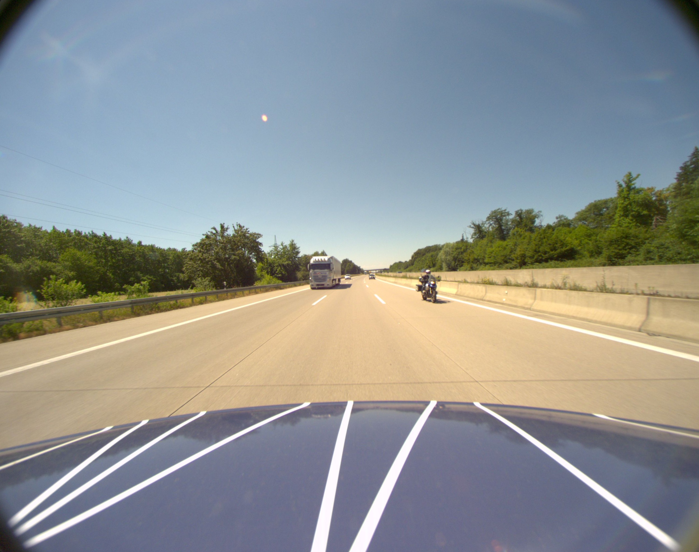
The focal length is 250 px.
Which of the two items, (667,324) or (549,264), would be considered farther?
(549,264)

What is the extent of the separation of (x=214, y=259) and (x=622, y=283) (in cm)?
3193

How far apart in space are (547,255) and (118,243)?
11478cm

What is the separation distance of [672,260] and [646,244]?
287 centimetres

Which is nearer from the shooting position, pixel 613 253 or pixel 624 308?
pixel 624 308

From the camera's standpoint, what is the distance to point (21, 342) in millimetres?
6793

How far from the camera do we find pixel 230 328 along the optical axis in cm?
814

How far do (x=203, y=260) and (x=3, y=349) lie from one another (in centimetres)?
2142

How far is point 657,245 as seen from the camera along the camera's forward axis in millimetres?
25600

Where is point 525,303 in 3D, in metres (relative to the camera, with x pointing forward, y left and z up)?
(9.76, -6.95, -0.99)

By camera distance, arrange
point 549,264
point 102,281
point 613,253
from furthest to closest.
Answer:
point 102,281
point 549,264
point 613,253

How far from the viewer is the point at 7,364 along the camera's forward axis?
5.11 metres

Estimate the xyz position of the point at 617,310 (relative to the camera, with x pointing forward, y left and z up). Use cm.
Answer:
(641, -695, -81)

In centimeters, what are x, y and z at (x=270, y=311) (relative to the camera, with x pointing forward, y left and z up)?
(1158, 381, -157)

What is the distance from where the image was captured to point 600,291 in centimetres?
886

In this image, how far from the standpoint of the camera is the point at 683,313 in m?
5.11

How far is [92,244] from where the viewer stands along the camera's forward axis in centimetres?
7113

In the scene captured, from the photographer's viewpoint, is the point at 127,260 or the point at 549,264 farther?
the point at 127,260

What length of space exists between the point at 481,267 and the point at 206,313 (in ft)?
207

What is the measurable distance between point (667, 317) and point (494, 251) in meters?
57.5

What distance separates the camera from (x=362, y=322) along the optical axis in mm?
8413

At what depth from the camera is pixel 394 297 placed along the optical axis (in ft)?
55.1

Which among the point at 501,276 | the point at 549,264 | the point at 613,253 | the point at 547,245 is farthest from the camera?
the point at 547,245
